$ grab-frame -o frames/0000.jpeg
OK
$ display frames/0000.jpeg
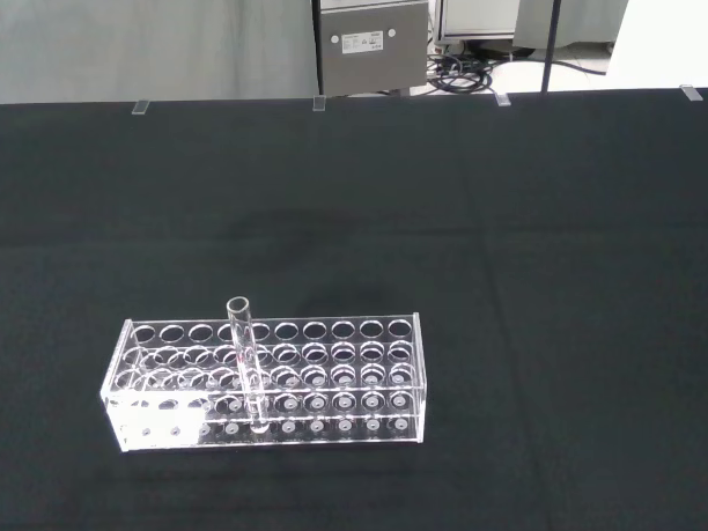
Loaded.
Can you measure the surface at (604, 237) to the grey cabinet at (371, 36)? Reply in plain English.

Just about 144.7 cm.

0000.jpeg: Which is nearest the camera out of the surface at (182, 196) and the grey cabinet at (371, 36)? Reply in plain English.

The surface at (182, 196).

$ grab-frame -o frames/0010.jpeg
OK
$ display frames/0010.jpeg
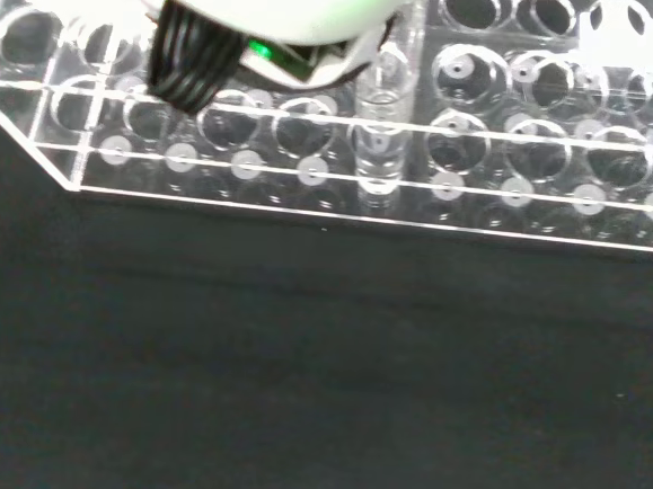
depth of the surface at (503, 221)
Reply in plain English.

Somewhere near 23.9 cm.

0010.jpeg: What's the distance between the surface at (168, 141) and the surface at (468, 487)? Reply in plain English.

Best guess: 15.6 cm.

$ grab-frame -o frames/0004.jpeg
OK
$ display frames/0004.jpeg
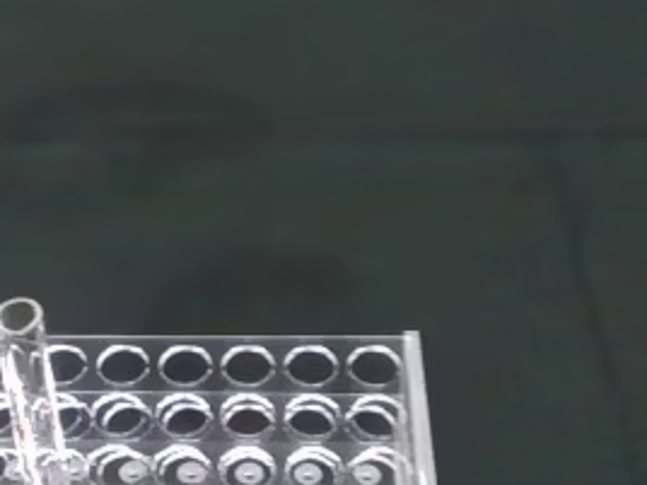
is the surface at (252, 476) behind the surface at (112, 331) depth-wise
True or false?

False.

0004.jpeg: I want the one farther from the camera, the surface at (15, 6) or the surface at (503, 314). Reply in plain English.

The surface at (15, 6).

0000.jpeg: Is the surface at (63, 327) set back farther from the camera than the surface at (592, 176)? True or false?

False.

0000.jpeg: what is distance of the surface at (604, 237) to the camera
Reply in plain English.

It's about 79.7 cm away.

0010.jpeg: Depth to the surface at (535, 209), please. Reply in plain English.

Roughly 23.8 cm from the viewpoint.

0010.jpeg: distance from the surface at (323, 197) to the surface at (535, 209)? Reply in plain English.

7.4 cm

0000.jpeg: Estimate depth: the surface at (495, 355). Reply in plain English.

The depth is 66.5 cm.

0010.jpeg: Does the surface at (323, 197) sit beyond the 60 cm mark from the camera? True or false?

False.

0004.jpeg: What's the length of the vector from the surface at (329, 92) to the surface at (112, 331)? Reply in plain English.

~20.7 cm

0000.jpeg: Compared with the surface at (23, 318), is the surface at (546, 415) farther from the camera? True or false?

False.

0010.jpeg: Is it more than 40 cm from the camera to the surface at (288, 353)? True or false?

False.

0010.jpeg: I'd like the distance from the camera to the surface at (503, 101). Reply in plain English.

About 21.7 cm.

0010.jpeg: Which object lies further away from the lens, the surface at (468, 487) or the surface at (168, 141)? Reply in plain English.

Looks like the surface at (168, 141).

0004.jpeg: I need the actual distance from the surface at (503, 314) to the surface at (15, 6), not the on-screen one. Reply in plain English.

roughly 35.7 cm

